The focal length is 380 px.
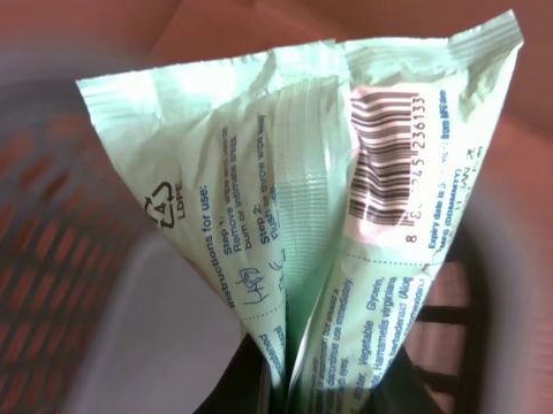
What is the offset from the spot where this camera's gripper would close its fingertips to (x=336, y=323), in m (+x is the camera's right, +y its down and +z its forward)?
(0.002, -0.015, -0.035)

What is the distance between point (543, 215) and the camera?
0.49 m

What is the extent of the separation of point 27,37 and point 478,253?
0.65m

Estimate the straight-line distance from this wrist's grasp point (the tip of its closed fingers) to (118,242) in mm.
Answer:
368

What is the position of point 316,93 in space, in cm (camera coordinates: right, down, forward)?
(0.7, -2.0, 6.7)

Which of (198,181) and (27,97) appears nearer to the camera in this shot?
(198,181)

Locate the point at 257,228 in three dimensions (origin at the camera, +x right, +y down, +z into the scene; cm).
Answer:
(-0.3, 0.4, 6.5)

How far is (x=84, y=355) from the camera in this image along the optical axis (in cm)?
38.2

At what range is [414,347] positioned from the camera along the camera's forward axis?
1.424 ft

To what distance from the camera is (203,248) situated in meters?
0.07

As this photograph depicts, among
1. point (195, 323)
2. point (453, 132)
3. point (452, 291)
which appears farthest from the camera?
point (452, 291)

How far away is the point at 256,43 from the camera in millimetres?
534

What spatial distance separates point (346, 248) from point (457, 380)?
0.47 m

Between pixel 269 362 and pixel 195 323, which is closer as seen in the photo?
pixel 269 362

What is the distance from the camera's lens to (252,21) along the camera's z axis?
544mm

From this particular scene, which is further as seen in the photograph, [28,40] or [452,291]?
[28,40]

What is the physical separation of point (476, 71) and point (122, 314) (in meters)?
0.41

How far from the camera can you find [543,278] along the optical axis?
0.47 metres

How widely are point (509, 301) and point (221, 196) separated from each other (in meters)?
0.51

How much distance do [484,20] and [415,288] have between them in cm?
48.7

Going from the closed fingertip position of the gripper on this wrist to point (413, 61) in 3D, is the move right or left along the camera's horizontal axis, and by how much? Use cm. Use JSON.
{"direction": "right", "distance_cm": 1.8}

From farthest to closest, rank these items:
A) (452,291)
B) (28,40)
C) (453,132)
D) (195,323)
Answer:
(28,40) → (452,291) → (195,323) → (453,132)

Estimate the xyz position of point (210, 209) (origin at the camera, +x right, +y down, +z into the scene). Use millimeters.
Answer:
(-12, 1, 68)

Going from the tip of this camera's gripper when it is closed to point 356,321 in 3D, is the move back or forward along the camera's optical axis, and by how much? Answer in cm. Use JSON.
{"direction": "back", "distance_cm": 3.6}

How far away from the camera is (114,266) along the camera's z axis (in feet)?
1.35

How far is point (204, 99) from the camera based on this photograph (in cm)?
7.7

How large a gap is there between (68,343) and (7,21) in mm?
418
